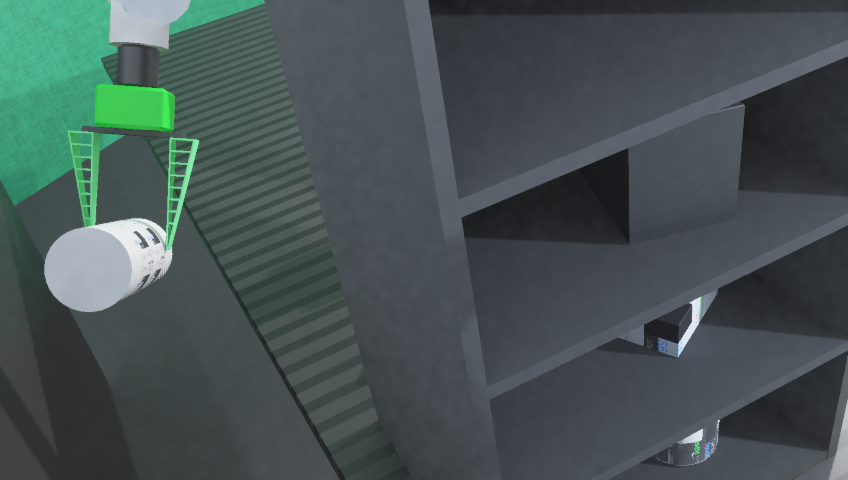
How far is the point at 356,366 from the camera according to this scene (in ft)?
3.340

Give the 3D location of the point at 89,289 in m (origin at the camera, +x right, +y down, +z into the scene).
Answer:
(-0.300, 0.044, 0.773)

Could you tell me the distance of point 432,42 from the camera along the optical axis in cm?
40.7

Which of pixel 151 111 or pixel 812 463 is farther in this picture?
pixel 151 111

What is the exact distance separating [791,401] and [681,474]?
131mm

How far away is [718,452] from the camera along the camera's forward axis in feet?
2.735

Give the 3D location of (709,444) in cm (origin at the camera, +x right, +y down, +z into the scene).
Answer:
(27.0, 19.3, 81.5)

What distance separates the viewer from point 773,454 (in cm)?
82.3

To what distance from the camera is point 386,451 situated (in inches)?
35.85

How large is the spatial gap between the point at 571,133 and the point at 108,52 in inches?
127.14

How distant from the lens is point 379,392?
2.839ft

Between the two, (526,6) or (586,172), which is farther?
(586,172)

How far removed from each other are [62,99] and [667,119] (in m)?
3.172

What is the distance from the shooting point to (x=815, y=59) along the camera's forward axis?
53.3 cm

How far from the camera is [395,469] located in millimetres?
890

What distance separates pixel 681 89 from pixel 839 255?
27.8 cm

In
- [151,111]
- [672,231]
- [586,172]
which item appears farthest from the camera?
[151,111]

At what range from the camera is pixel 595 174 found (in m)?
0.684

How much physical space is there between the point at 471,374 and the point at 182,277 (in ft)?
7.511

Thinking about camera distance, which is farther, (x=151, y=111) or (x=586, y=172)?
(x=151, y=111)

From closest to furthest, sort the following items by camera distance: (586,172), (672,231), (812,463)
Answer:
1. (672,231)
2. (586,172)
3. (812,463)

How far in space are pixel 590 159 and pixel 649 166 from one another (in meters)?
0.129

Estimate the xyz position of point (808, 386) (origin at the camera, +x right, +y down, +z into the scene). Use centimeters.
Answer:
(35.9, 13.7, 80.5)
